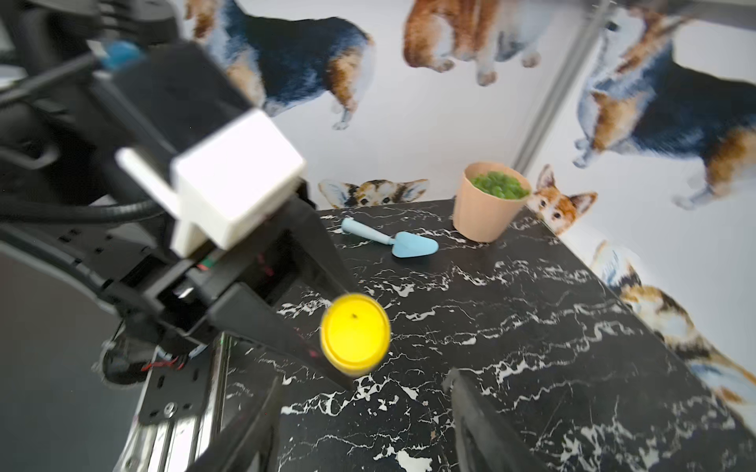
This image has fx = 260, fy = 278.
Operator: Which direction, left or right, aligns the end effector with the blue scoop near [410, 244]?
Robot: right
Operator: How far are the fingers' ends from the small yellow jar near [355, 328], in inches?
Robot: 1.2
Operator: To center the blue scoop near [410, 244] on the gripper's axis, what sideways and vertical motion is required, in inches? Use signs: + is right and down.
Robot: (3.3, 6.3)
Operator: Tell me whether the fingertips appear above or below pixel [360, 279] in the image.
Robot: below
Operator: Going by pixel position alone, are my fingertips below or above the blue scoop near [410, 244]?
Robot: below
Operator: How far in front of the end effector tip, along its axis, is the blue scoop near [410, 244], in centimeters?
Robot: 41.1
